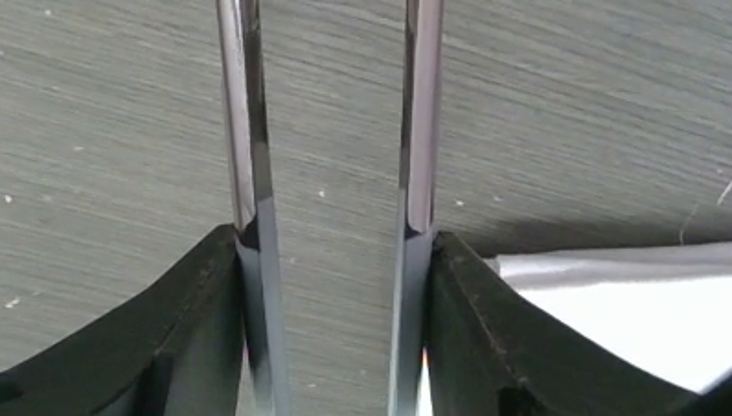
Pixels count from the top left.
Between pixel x=155, y=343 and pixel x=221, y=104, what's closest to the camera? Tell me briefly.
=> Pixel x=155, y=343, I think.
Quick one: pixel x=30, y=391 or pixel x=451, y=173, which is farther out from the camera? Tell me briefly.
=> That's pixel x=451, y=173.
quick q: pixel x=159, y=400 farther from cam than pixel x=293, y=208? Yes or no?
=> no
Along the viewing direction, how far away is pixel x=113, y=352? Tell me briefly.
=> It's roughly 8.7 cm from the lens.
Using depth, how far is pixel x=155, y=343 from pixel x=221, y=104? Tell me briefly.
=> Just about 15.2 cm.
What's the length of the vector from pixel x=293, y=208 to pixel x=30, y=391? Tell me briefly.
=> Close to 19.2 cm.
